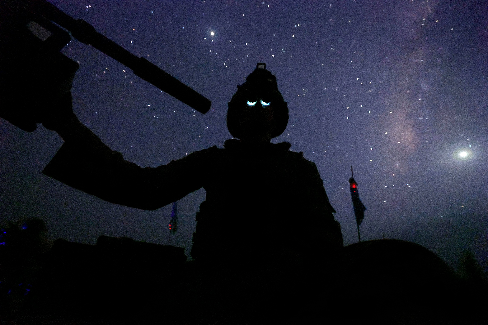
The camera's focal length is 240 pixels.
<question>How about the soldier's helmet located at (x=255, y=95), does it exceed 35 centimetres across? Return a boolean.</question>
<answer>False</answer>
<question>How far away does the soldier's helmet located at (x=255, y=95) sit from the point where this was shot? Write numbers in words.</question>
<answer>Eighty-nine centimetres.</answer>
